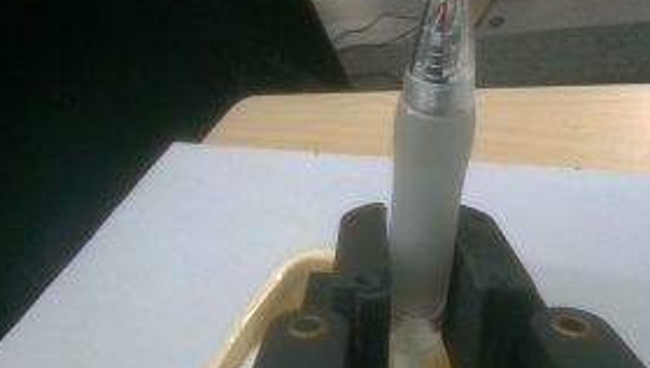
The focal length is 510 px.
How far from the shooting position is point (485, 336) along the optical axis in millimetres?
72

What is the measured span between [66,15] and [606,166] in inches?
45.53

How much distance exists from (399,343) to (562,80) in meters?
1.461

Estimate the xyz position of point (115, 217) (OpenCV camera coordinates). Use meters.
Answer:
(-0.192, 0.032, 0.482)

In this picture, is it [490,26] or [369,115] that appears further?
[490,26]

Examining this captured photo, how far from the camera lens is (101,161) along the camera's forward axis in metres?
1.195

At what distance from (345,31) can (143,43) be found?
109.4 cm

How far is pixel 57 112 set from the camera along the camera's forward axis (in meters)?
1.129

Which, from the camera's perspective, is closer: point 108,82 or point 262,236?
point 262,236

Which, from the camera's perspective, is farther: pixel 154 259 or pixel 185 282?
pixel 154 259

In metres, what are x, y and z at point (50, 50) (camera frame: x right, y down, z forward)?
(-0.569, -0.277, 1.116)

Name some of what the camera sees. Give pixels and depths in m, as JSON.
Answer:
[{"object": "frosted pen", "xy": [434, 175], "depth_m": 0.076}]

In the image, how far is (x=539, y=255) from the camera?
25.2 cm

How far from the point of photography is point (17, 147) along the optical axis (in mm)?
1080

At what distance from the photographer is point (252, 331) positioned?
0.520ft

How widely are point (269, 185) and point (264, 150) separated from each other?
0.165 ft

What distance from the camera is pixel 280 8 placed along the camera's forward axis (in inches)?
51.42

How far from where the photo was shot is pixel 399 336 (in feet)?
0.301
